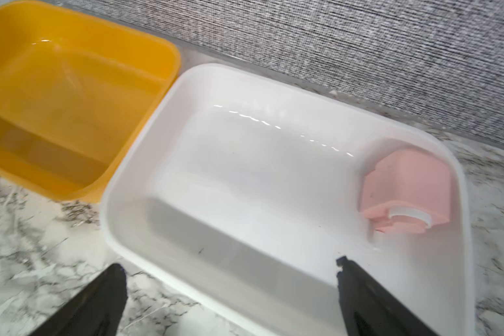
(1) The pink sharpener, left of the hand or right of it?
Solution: Right!
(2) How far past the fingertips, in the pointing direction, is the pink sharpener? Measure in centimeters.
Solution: About 11.6 centimetres.
